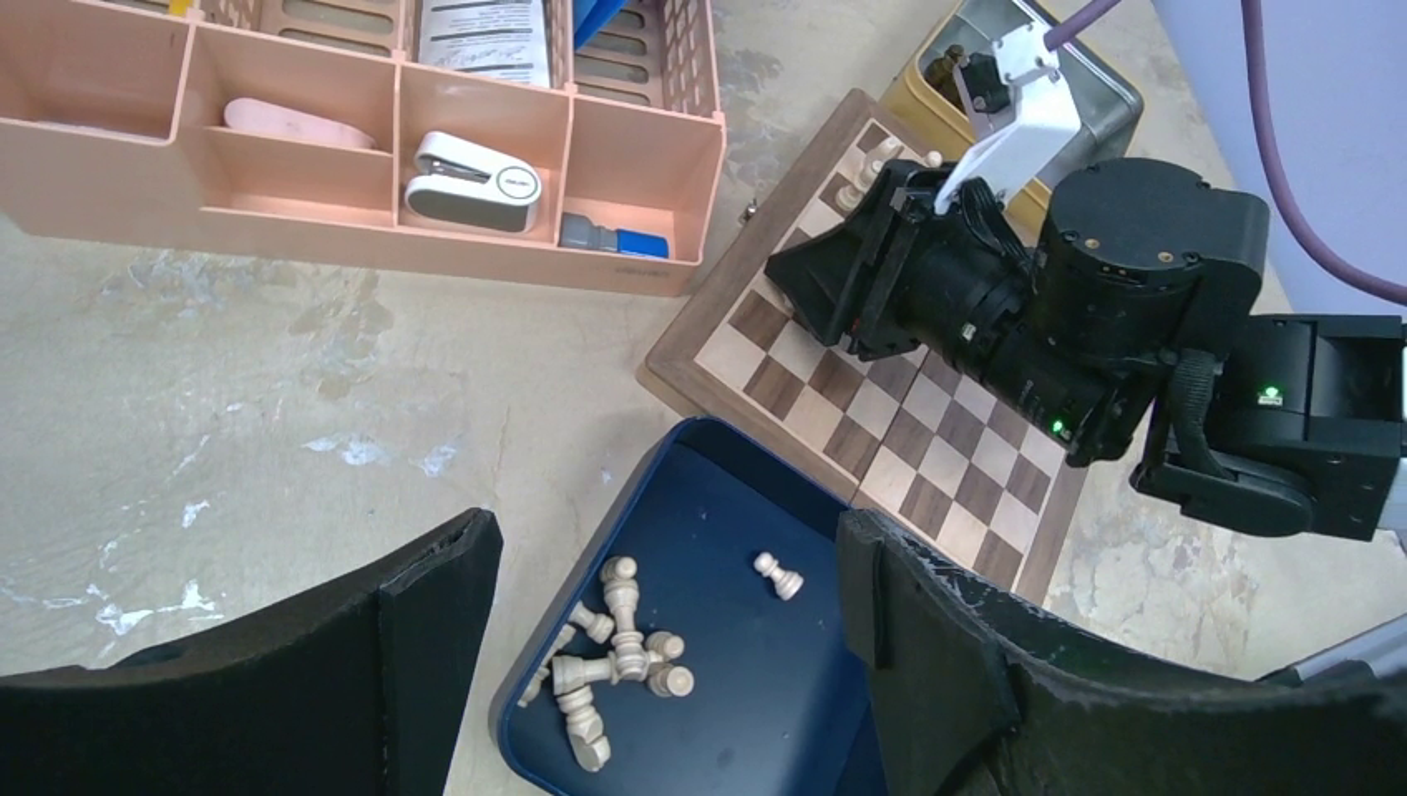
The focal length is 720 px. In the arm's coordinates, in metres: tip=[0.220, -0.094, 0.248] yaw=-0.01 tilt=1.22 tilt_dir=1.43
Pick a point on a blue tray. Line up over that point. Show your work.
Blue tray: at (769, 730)
Where the gripper would land: (537, 614)
Gap right in the picture: about 0.127 m
Gap up in the picture: about -0.057 m
Picture right, in the arm's axes = (cos(yaw), sin(yaw)) = (cos(-0.01), sin(-0.01)) = (1.000, -0.010)
Picture up, in the arm's axes = (-sin(yaw), cos(yaw)) = (0.010, 1.000)
Move = gap right * picture right + gap up * picture up = 0.127 * (1.000, -0.010) + (-0.057) * (0.010, 1.000) = (0.126, -0.058) m
Goal = tip + move = (0.220, -0.094) + (0.126, -0.058) = (0.346, -0.152) m
Distance to move = sqrt(0.126^2 + (-0.058)^2) = 0.139 m
Lined up before moving (within 0.02 m)? 0.139 >= 0.02, so no
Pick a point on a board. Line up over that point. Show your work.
Board: at (886, 427)
Where the gripper would land: (537, 614)
Gap right in the picture: about 0.198 m
Gap up in the picture: about 0.114 m
Picture right, in the arm's axes = (cos(yaw), sin(yaw)) = (cos(-0.01), sin(-0.01)) = (1.000, -0.010)
Picture up, in the arm's axes = (-sin(yaw), cos(yaw)) = (0.010, 1.000)
Move = gap right * picture right + gap up * picture up = 0.198 * (1.000, -0.010) + 0.114 * (0.010, 1.000) = (0.199, 0.112) m
Goal = tip + move = (0.220, -0.094) + (0.199, 0.112) = (0.419, 0.018) m
Distance to move = sqrt(0.199^2 + 0.112^2) = 0.228 m
Lined up before moving (within 0.02 m)? 0.228 >= 0.02, so no
